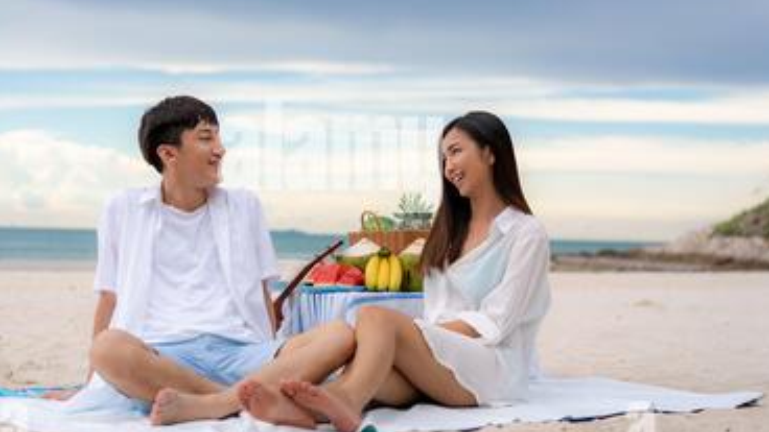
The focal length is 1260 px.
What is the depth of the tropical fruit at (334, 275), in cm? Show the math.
Edges: (306, 277), (363, 279)
Physical size ≈ 29.6 cm
Apparent size = √((363 − 306)² + (279 − 277)²) = 57 px
Depth = focal length × physical size / apparent size = 1260 × 29.6 / 57 = 654.3 cm
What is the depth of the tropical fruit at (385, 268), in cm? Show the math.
Edges: (383, 249), (383, 291)
Physical size ≈ 21.5 cm
Apparent size = 291 − 249 = 42 px
Depth = focal length × physical size / apparent size = 1260 × 21.5 / 42 = 645.0 cm
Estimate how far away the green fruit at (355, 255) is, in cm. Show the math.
Edges: (369, 238), (346, 264)
Physical size ≈ 18.0 cm
Apparent size = √((369 − 346)² + (264 − 238)²) = 35 px
Depth = focal length × physical size / apparent size = 1260 × 18.0 / 35 = 648.0 cm
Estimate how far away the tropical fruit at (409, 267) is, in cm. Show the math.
Edges: (416, 238), (413, 291)
Physical size ≈ 26.9 cm
Apparent size = √((416 − 413)² + (291 − 238)²) = 53 px
Depth = focal length × physical size / apparent size = 1260 × 26.9 / 53 = 639.5 cm
